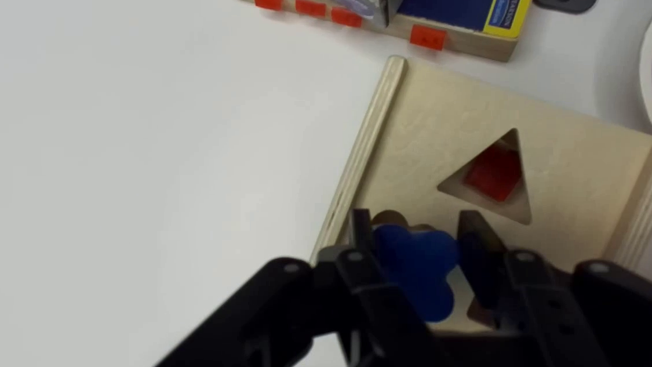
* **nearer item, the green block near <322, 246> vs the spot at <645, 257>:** green block not visible
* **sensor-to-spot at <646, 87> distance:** 0.26 m
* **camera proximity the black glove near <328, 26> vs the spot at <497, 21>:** not in view
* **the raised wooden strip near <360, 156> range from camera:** 0.22 m
